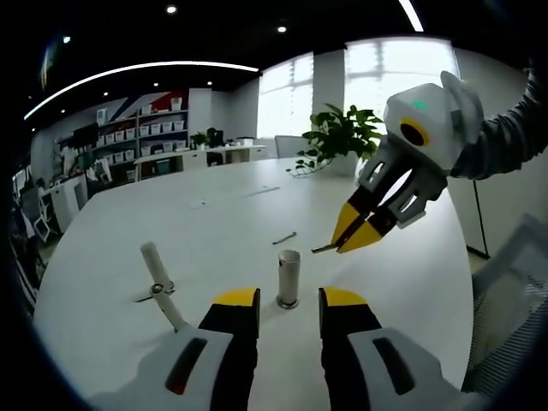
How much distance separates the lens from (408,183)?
0.470ft

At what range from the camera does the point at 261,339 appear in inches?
5.35

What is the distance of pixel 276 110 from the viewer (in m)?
3.680

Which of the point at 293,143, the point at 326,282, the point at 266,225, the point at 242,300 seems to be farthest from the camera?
the point at 293,143

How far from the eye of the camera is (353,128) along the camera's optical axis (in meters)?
0.741

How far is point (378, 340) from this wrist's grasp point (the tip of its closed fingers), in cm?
7.5

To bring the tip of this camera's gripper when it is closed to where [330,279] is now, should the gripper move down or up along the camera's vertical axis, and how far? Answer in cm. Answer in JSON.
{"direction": "down", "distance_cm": 3.2}

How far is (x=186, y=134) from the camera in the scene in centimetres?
412.7

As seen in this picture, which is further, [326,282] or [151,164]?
[151,164]

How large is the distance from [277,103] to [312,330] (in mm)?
4283

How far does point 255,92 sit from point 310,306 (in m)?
5.153

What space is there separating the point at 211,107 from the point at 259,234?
18.566ft

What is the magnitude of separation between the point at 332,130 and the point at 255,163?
1.879 feet

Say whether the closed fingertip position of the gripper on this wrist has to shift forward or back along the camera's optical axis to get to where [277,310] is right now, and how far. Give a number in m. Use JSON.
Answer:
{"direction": "forward", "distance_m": 0.056}

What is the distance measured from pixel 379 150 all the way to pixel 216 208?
37.7cm

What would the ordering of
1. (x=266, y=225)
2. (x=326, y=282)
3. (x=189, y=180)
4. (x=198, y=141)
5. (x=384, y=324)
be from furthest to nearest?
(x=198, y=141) → (x=189, y=180) → (x=266, y=225) → (x=326, y=282) → (x=384, y=324)

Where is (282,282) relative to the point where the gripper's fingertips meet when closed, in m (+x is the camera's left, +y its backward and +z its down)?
(0.007, -0.049, 0.012)

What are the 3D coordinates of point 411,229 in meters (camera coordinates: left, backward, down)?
(-0.294, -0.348, 0.045)

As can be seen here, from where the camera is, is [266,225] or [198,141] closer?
[266,225]

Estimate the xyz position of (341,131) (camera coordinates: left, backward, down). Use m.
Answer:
(-0.257, -0.754, -0.361)

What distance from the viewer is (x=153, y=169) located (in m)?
3.530

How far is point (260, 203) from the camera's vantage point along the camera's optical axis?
46.6cm

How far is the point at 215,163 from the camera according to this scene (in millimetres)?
3752

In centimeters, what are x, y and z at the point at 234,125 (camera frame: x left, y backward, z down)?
(159.7, -505.1, -262.2)

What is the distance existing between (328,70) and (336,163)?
8.553ft

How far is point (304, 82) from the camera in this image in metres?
2.934
